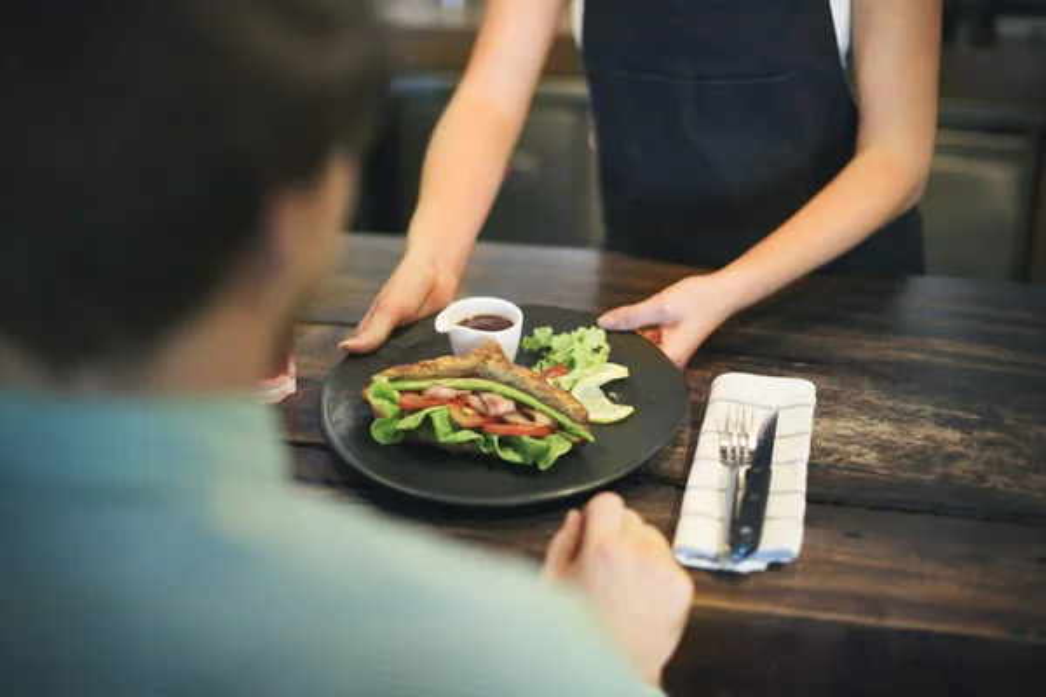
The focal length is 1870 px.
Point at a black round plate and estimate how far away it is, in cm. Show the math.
Pixel: (497, 474)
Opposite edges: (323, 433), (686, 415)
Size in pixels = √((686 − 323)² + (433 − 415)²) = 363 px
True size ≈ 27.9 cm
Distance from the camera = focal length × true size / size in pixels = 1870 × 27.9 / 363 = 143.7 cm
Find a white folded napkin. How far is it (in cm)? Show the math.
Pixel: (781, 481)
Opposite edges: (720, 568), (778, 378)
Size in pixels = √((778 − 720)² + (568 − 378)²) = 199 px
True size ≈ 14.9 cm
Distance from the camera = focal length × true size / size in pixels = 1870 × 14.9 / 199 = 140.0 cm
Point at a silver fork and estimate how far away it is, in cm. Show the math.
Pixel: (734, 460)
Opposite edges: (724, 563), (741, 408)
Size in pixels = √((741 − 724)² + (563 − 408)²) = 156 px
True size ≈ 12.1 cm
Distance from the camera = focal length × true size / size in pixels = 1870 × 12.1 / 156 = 145.0 cm
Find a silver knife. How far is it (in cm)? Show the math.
Pixel: (755, 495)
Opposite edges: (738, 560), (774, 412)
Size in pixels = √((774 − 738)² + (560 − 412)²) = 152 px
True size ≈ 11.1 cm
Distance from the camera = focal length × true size / size in pixels = 1870 × 11.1 / 152 = 136.6 cm
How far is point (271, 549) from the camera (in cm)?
96.4
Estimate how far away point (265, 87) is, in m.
0.918
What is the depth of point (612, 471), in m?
1.398
